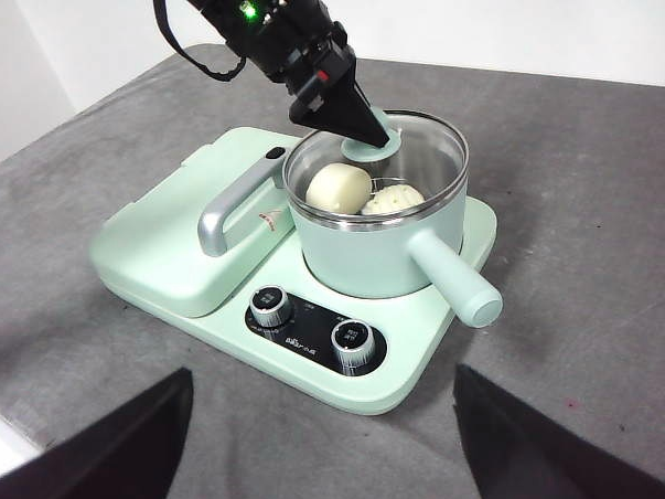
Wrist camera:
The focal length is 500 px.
Prompt: Which side of the small steamer are the gripper jaws on in the image, right or left?
Response: left

Prompt: For the gripper to line itself up with the pleated white bun at (x=392, y=199), does it need to move left or right?
Response: right

Prompt: one word, left or right: which side of the flat mint-green griddle cover at (x=174, y=236) is the small steamer on in the picture?
Response: right

Prompt: Using the wrist camera's axes, express the position of the smooth cream bun at (x=336, y=188) relative to the pleated white bun at (x=392, y=199) as left/right, up/down and forward/back distances. I need it in cm. No need to be exact.
Response: 5 centimetres left, 1 centimetre up and 2 centimetres forward

